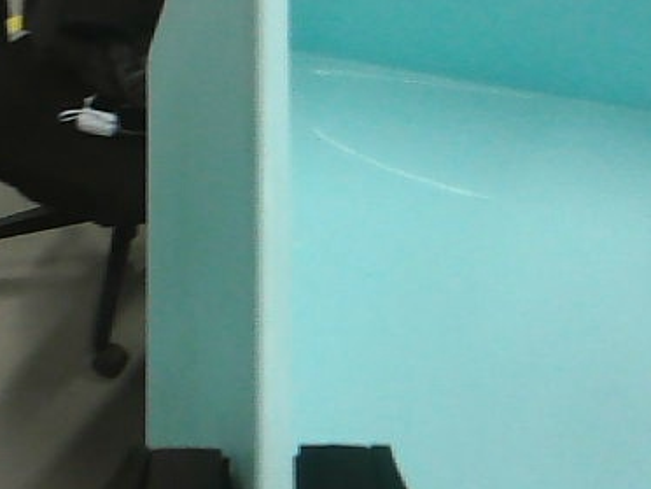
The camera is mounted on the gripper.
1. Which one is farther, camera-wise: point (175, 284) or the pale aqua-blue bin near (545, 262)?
the pale aqua-blue bin near (545, 262)
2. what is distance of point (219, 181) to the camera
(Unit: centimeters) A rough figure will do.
13 cm
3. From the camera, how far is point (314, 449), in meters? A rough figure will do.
0.11 m
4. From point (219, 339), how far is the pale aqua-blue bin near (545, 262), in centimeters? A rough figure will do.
15 cm
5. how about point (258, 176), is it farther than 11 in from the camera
no
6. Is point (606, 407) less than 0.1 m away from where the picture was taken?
no
